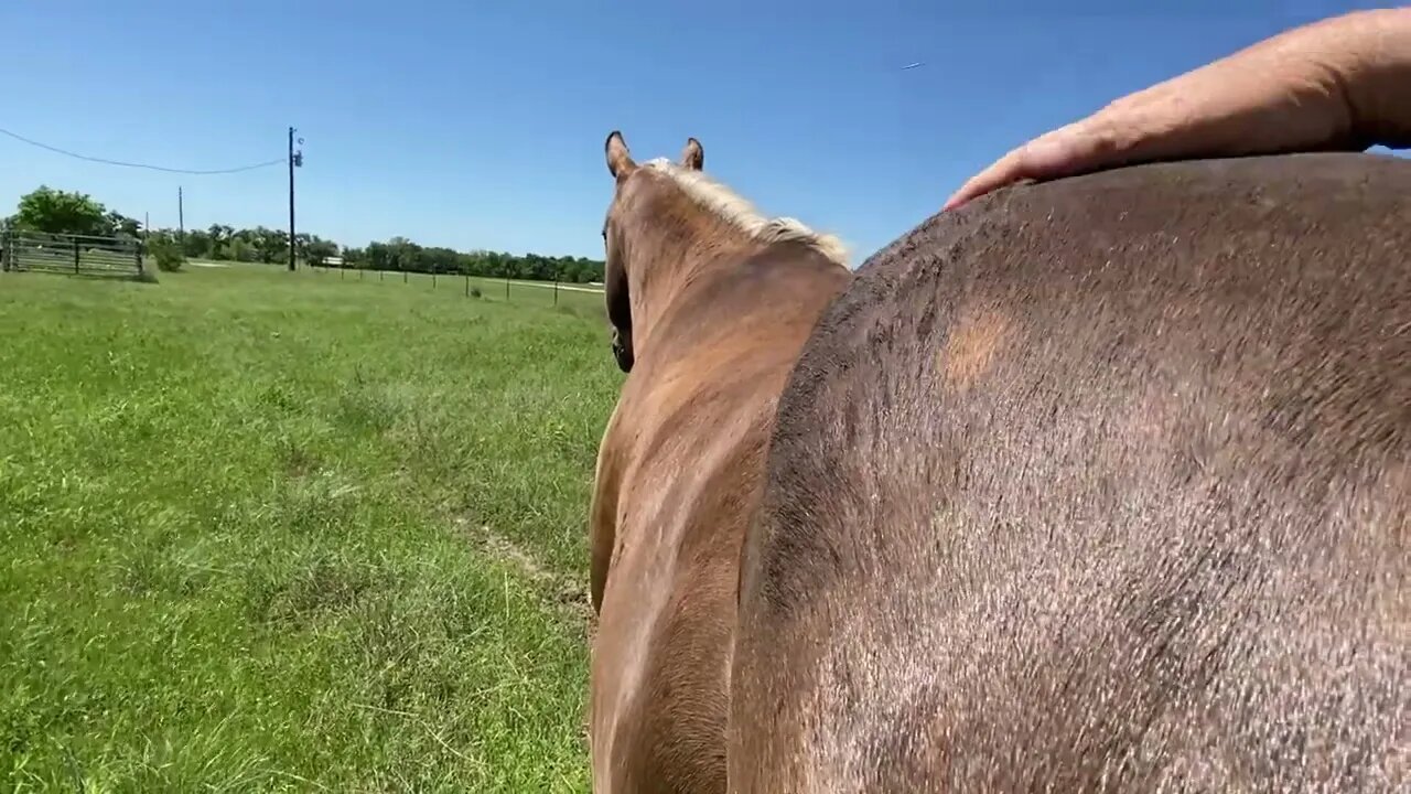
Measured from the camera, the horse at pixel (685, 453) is 2.12 metres away.
